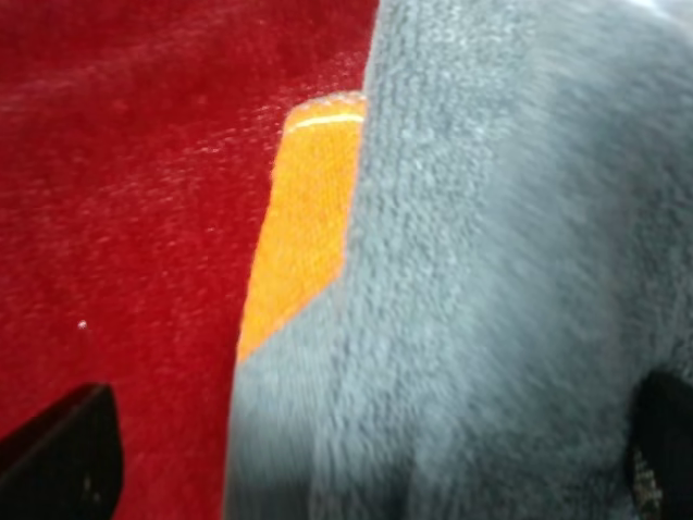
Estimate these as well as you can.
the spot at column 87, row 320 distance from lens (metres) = 0.17
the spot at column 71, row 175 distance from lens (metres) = 0.16
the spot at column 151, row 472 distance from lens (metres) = 0.18
